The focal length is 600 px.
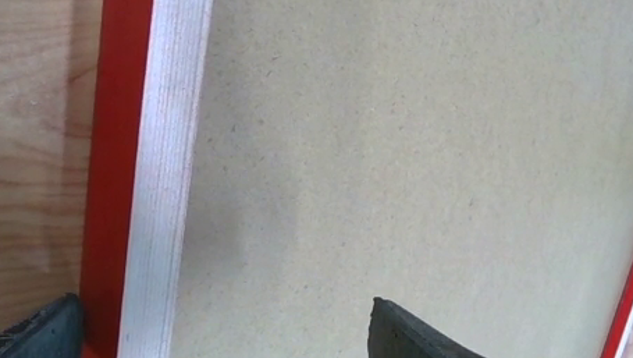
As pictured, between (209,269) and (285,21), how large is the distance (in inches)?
2.75

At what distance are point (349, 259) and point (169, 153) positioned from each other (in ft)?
0.32

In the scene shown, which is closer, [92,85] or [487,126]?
[92,85]

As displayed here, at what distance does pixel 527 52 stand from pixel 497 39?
2.7 cm

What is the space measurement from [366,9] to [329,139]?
40 mm

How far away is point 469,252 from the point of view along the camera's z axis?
278 millimetres

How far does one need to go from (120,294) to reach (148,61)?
5.3 centimetres

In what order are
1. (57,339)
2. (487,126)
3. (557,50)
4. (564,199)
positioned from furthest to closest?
(564,199)
(557,50)
(487,126)
(57,339)

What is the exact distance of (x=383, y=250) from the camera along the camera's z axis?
0.23 metres

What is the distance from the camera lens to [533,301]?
13.66 inches

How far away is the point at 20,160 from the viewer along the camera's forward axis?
0.410 ft

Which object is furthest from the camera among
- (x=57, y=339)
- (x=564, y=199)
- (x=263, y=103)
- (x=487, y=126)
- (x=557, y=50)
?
(x=564, y=199)

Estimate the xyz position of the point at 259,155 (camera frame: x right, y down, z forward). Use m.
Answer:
(-0.016, -0.006, 0.169)

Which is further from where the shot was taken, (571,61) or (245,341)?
(571,61)

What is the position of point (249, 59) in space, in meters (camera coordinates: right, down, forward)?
(-0.018, -0.031, 0.158)

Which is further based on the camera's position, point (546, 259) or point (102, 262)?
point (546, 259)

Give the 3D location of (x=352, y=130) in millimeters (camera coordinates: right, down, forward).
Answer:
(10, -15, 196)

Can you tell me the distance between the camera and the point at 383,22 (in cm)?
19.5

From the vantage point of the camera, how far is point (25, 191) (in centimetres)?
12.7

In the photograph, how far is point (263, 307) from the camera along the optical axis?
185 mm

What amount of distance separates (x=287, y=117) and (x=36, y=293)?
8.3cm

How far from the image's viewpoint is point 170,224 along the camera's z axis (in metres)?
0.14

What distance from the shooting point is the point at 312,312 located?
205 millimetres
